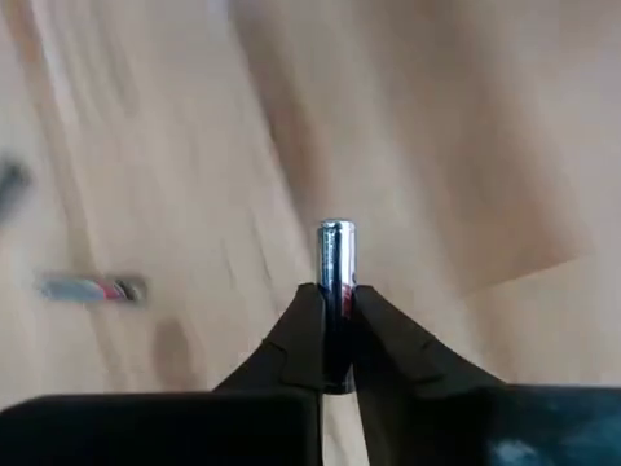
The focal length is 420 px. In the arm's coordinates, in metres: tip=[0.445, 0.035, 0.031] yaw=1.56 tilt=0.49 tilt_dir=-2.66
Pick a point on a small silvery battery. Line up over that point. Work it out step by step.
Small silvery battery: at (335, 250)
Spot straight below the gripper: (355, 294)
Offset right in the image ≈ 0.001 m
Offset up in the image ≈ 0.013 m
Image right, in the arm's axes = (cos(yaw), sin(yaw)) = (cos(1.56), sin(1.56)) = (0.011, 1.000)
Image up, in the arm's axes = (-sin(yaw), cos(yaw)) = (-1.000, 0.011)
Move = offset right * image right + offset up * image up = 0.001 * (0.011, 1.000) + 0.013 * (-1.000, 0.011) = (-0.013, 0.001) m
Target = tip + move = (0.445, 0.035) + (-0.013, 0.001) = (0.432, 0.036) m
Length of the move = sqrt((-0.013)^2 + 0.001^2) = 0.013 m
Lined up to begin with (within 0.02 m)? 0.013 < 0.02, so yes
